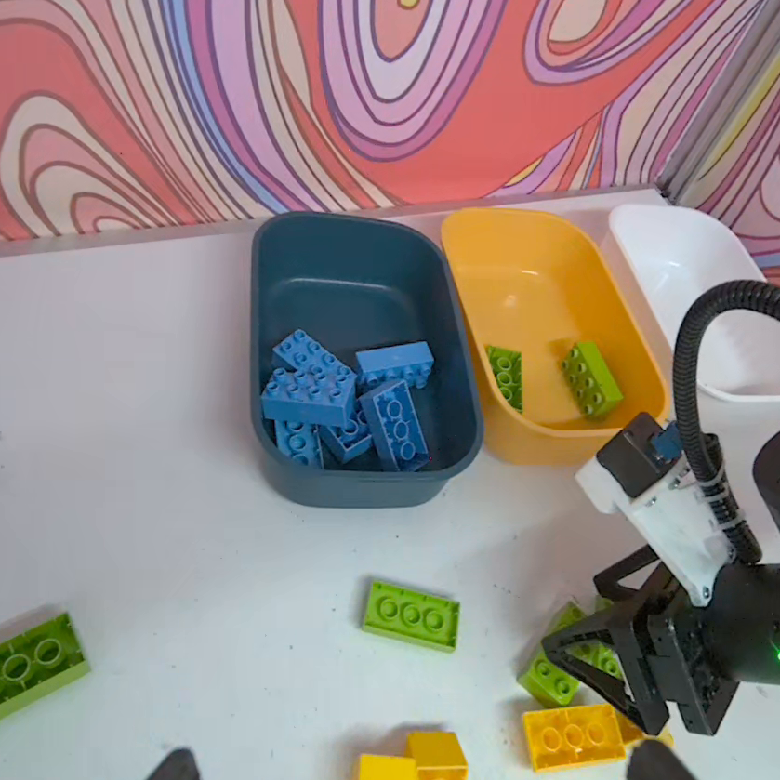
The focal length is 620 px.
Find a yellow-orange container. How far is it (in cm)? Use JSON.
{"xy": [542, 300], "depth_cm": 64.3}
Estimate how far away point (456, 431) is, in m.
0.479
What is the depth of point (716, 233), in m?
0.693
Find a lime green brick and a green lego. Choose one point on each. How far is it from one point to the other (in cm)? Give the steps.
Lime green brick: pixel (591, 382), depth ≈ 55.8 cm
Green lego: pixel (33, 665), depth ≈ 35.0 cm
Difference across the image ≈ 40.9 cm
Depth difference = 55.8 - 35.0 = 20.8 cm
Total distance = √(difference across the image² + depth difference²) = √(40.9² + 20.8²) = 45.9 cm
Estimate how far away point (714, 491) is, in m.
0.320
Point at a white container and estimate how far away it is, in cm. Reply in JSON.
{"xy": [678, 250], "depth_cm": 71.5}
